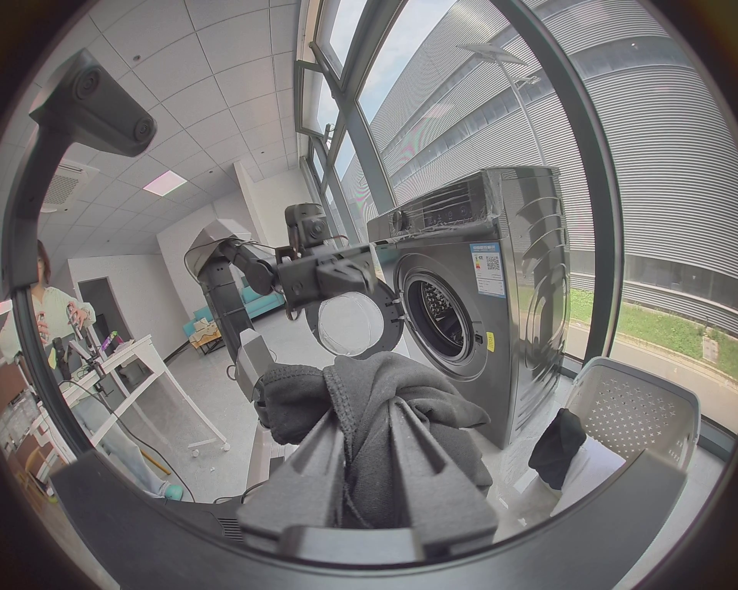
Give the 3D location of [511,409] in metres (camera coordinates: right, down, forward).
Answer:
(0.393, 0.314, 0.427)

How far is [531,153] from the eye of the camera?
49.0cm

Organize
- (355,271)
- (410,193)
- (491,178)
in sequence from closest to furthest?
1. (355,271)
2. (491,178)
3. (410,193)

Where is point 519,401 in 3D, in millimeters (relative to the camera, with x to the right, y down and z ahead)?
(422, 296, 434)

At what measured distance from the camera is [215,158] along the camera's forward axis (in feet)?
7.580

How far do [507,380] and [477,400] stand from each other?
0.197 m

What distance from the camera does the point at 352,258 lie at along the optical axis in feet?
0.743

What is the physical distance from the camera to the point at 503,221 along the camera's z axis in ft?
0.961

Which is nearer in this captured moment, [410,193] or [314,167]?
[410,193]

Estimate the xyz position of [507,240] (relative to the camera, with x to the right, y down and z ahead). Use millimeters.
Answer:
(246, -98, 302)

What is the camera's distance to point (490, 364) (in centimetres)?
43.7

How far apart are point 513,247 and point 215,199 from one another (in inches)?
213.06

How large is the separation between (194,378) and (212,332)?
998 millimetres

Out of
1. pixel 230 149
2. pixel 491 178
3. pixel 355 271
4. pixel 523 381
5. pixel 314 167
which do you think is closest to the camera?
pixel 355 271

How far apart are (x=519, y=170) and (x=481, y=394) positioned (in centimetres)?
58.9

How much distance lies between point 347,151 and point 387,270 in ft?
6.960

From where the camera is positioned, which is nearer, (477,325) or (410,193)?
(477,325)

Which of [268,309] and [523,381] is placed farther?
[268,309]

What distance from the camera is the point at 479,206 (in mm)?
298

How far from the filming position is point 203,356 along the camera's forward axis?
277.9cm

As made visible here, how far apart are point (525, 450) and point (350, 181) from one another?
9.780 ft

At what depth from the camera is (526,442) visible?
482 millimetres

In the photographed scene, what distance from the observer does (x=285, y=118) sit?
7.360 ft
